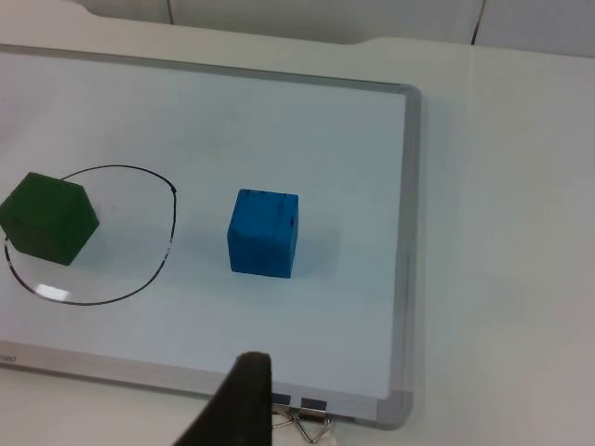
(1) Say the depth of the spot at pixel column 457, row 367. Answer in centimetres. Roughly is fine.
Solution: 42 centimetres or so.
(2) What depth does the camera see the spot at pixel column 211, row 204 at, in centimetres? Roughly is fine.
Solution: It's roughly 52 centimetres from the lens.
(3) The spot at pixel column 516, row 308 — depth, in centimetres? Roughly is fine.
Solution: Around 46 centimetres.
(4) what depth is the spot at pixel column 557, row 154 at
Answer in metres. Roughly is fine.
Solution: 0.58 metres, roughly.
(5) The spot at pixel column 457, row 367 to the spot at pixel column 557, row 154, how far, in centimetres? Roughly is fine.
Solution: Straight line: 28 centimetres.
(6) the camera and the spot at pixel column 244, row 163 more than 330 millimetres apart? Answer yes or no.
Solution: yes
